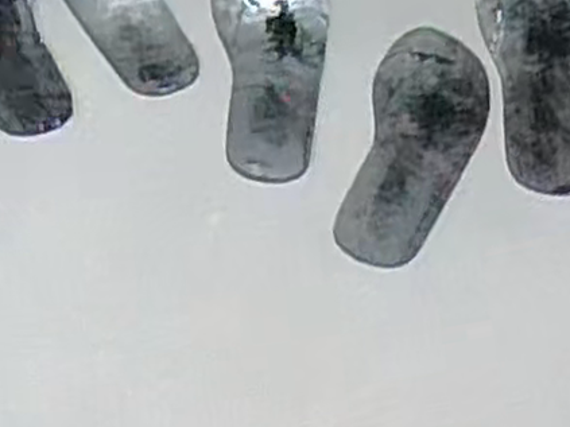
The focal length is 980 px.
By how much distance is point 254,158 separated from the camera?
0.731 m

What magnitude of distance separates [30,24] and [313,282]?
310mm

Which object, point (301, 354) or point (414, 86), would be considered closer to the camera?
point (301, 354)

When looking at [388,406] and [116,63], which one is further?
[116,63]

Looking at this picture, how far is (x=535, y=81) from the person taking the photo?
2.593 ft

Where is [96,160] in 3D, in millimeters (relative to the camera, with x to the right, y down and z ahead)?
(-137, -38, 715)

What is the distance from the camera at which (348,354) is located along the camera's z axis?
2.042ft

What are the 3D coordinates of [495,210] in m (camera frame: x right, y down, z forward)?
(0.153, -0.002, 0.720)

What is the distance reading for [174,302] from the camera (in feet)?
2.113

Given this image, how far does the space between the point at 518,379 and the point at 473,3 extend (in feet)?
1.124

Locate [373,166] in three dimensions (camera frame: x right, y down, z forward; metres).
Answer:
(0.066, -0.035, 0.737)

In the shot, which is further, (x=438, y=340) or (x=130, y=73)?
(x=130, y=73)

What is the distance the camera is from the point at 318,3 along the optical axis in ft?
2.638

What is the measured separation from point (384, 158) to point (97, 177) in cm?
21.3

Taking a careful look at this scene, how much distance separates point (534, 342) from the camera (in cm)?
64.1

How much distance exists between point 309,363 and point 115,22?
33.0 cm

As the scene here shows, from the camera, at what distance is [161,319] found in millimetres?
633

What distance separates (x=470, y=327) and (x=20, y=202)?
31.9cm

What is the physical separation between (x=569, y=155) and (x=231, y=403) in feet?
1.118

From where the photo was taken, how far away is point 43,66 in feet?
2.482

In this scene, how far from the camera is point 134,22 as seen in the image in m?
0.785
